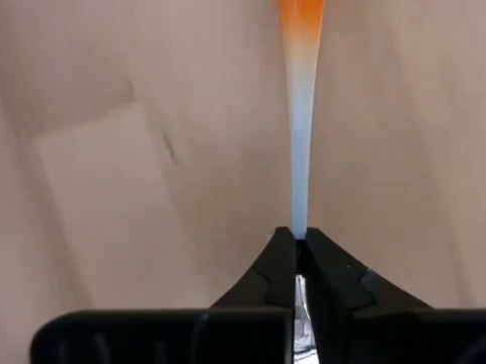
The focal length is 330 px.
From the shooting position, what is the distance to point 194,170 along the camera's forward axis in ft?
0.390

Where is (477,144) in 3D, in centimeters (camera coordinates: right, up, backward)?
(8.3, 1.3, -10.9)

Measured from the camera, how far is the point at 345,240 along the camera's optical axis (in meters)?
0.115

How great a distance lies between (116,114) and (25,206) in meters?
0.047

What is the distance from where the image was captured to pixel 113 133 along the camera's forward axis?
4.75 inches

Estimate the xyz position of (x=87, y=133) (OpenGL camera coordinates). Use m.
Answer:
(-0.055, 0.017, -0.122)

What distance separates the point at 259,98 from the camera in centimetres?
11.5

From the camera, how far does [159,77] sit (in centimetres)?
11.8

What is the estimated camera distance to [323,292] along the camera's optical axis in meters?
0.078

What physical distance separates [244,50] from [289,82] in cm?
1.9

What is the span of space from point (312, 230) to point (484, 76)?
0.269ft

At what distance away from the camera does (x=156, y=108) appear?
0.389 ft

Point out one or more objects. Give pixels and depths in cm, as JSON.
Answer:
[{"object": "orange-tipped utensil", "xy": [299, 120], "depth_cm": 11.4}]

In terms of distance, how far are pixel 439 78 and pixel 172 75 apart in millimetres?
94

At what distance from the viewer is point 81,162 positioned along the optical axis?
0.402ft
